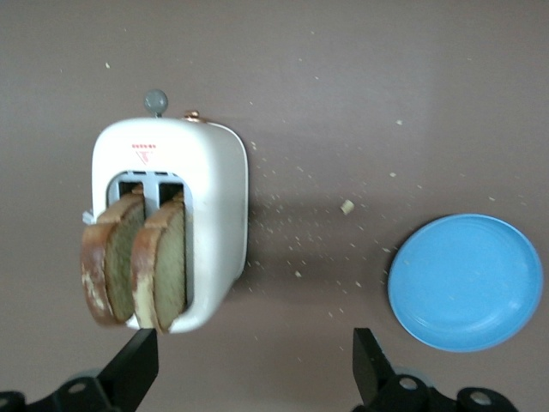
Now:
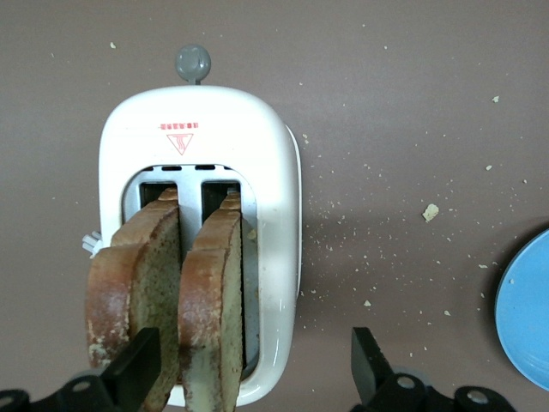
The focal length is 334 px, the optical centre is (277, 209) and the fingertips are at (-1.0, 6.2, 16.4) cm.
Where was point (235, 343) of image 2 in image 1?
[175, 287]
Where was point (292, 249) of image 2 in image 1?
[219, 229]
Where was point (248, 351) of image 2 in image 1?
[188, 295]
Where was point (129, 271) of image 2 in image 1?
[105, 237]
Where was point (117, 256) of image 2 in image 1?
[99, 228]
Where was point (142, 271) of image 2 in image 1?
[114, 238]
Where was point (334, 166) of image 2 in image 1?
[275, 167]
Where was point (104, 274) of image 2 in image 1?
[91, 238]
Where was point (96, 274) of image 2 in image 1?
[86, 237]
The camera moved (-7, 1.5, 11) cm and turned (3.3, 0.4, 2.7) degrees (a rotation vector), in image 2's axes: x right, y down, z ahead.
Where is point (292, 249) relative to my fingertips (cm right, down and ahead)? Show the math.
In image 1: (219, 229)
Lens distortion: small
Corrected for the turn = (219, 229) rotated by (-3.3, -0.4, -2.7) degrees = (218, 251)
Parallax in x = 218 - 292 = -74 px
Pixels from centre = 218 - 277 = -59 px
Depth = (focal length · move right - pixels from centre · move ahead) / parallax = (334 · (-7) - (-59) · 11) / (-74) = (-2338 - (-649)) / (-74) = -1689 / (-74) = 22.8 cm
Right of the camera = (x - centre x) · depth / focal length = (292 - 277) · 22.8 / 334 = 1.0 cm
Down from the camera = (y - centre y) · depth / focal length = (249 - 209) · 22.8 / 334 = 2.7 cm
Offset = (right, down, depth) - fingertips = (1.0, 2.7, 22.8) - (-1.0, 6.2, 16.4) = (2.0, -3.5, 6.4) cm
Between the fingers? no
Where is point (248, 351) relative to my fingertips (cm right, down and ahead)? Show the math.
In image 1: (188, 295)
Lens distortion: small
Corrected for the turn = (188, 295) rotated by (-3.3, -0.4, -2.7) degrees = (189, 320)
Parallax in x = 189 - 248 = -59 px
Pixels from centre = 189 - 277 = -88 px
Depth = (focal length · move right - pixels from centre · move ahead) / parallax = (334 · (-7) - (-88) · 11) / (-59) = (-2338 - (-968)) / (-59) = -1370 / (-59) = 23.2 cm
Right of the camera = (x - centre x) · depth / focal length = (248 - 277) · 23.2 / 334 = -2.0 cm
Down from the camera = (y - centre y) · depth / focal length = (351 - 209) · 23.2 / 334 = 9.9 cm
Offset = (right, down, depth) - fingertips = (-2.0, 9.9, 23.2) - (-1.0, 6.2, 16.4) = (-1.0, 3.7, 6.8) cm
Between the fingers? no
